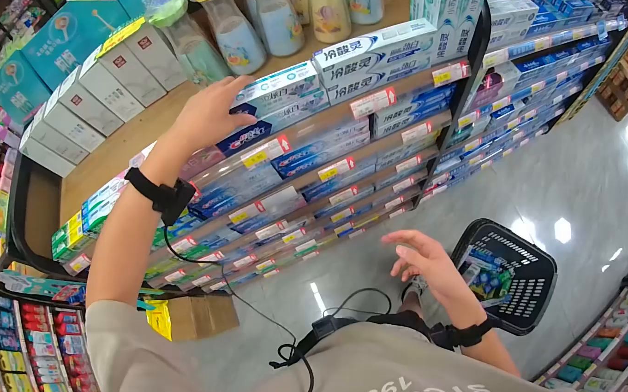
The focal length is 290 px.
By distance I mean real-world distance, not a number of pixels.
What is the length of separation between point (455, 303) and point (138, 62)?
78.8 centimetres

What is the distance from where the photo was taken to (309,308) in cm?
164.9

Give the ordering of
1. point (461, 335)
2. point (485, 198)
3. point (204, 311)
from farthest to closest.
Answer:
point (485, 198) → point (204, 311) → point (461, 335)

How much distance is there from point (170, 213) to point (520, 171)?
1.928 metres

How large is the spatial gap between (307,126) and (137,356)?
48.2 cm

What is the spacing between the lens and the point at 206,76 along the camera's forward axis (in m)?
0.528

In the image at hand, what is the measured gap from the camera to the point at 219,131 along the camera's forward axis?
389 millimetres

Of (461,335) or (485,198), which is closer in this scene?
(461,335)

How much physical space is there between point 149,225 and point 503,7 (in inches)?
29.50

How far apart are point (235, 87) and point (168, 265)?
2.344 ft

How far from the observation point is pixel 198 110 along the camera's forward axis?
1.186 ft

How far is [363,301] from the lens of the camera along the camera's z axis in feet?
4.609

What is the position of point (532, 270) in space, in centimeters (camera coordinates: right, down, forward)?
(102.0, 36.9, 101.6)

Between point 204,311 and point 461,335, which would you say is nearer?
point 461,335

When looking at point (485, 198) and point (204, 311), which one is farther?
point (485, 198)

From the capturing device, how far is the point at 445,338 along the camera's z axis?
406 mm

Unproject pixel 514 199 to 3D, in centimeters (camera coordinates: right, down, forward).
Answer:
(126.1, 3.3, 147.9)

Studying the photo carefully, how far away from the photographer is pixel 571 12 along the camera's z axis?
1.383ft

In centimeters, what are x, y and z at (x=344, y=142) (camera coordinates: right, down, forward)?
(7.0, -12.2, 64.2)

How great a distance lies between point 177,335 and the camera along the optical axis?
1113 mm

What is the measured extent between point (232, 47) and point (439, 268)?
551 millimetres

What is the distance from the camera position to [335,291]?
150.4 cm

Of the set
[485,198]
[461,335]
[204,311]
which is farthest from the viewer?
[485,198]
